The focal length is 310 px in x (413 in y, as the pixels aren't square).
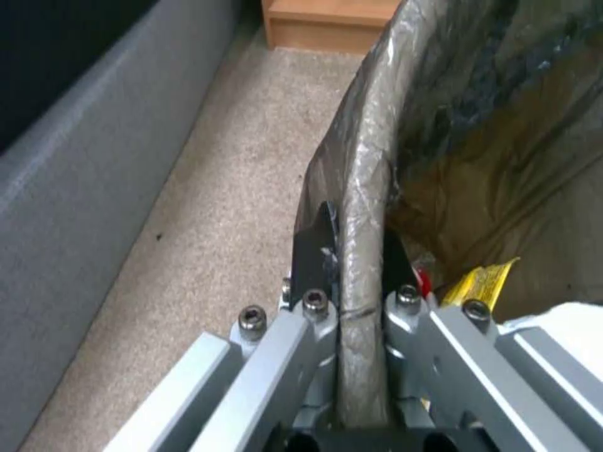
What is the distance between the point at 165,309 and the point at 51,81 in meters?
0.241

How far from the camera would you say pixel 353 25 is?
0.645 metres

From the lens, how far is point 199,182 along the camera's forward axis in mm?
526

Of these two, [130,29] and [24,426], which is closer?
[24,426]

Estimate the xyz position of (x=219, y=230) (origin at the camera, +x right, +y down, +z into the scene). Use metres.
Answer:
(-0.128, 0.003, 0.477)

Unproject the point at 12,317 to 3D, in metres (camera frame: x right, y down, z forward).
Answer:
(-0.303, 0.071, 0.315)

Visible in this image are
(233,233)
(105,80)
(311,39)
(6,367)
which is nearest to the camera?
(6,367)

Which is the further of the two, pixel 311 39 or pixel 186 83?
pixel 311 39

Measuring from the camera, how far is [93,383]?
37.7cm

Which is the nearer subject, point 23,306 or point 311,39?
point 23,306

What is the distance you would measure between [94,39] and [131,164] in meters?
0.127

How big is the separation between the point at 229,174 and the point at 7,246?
0.296 meters

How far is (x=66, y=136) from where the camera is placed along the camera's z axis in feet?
1.131

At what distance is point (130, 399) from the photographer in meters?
0.363

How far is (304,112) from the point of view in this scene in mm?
592

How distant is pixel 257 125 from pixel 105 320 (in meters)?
0.350

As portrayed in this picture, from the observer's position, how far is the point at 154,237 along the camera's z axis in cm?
47.9

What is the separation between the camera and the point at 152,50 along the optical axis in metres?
0.461

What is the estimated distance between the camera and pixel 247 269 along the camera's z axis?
0.440m

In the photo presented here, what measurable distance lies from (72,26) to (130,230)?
0.212 m

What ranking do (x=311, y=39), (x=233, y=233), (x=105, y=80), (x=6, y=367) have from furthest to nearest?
(x=311, y=39), (x=233, y=233), (x=105, y=80), (x=6, y=367)

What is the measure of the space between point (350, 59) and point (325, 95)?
110 mm

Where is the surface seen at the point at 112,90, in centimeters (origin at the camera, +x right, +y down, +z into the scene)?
(-24.9, -13.6, 39.8)
